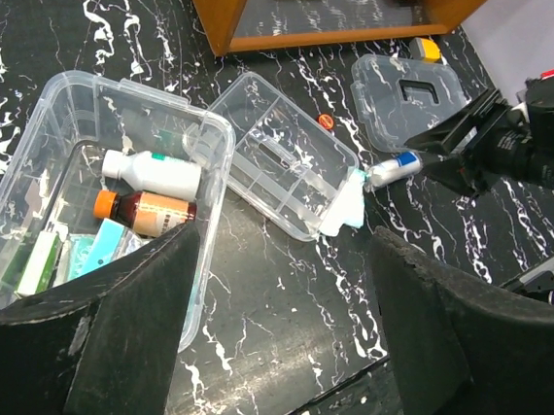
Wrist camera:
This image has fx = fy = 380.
In which direction, left or right, would the orange-capped brown bottle at x=150, y=213 need to slide to be horizontally centred in this wrist-camera image? right
Given a 2 inches finger opening, is the white bottle at x=160, y=174 narrow enough? yep
where is the orange-capped brown bottle at x=150, y=213 relative to the white bottle at x=160, y=174 in camera left/right, up/down, forward/back terms? Give it in inches. Count right and down and forward as positive. (-0.2, +1.6, -0.8)
